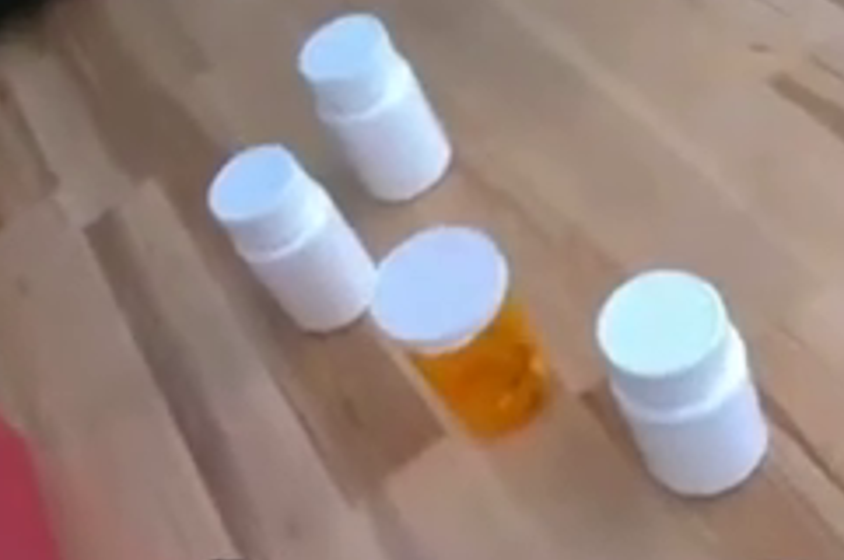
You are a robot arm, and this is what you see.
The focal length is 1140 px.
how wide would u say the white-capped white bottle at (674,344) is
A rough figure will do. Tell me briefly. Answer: Something like 4 cm.
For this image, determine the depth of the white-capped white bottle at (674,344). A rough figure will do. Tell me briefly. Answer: About 31 cm from the camera.
